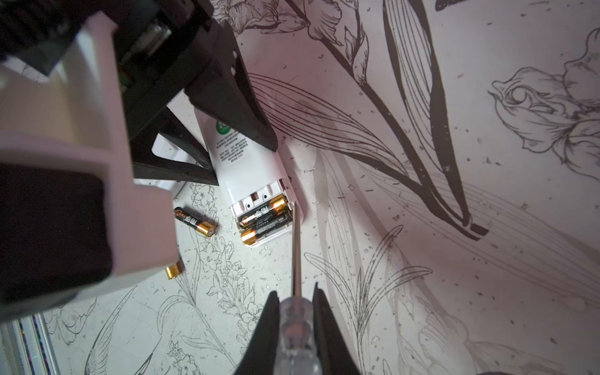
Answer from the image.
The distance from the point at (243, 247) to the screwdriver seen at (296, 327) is 11.7 cm.
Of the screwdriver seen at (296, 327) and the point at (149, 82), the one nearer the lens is the screwdriver seen at (296, 327).
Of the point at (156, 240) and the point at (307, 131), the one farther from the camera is the point at (307, 131).
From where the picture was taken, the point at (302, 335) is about 6.8 cm away.
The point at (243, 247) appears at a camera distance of 17.9 cm.
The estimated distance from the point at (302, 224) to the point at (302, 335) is 9.8 cm.
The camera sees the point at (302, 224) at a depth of 16.5 cm.
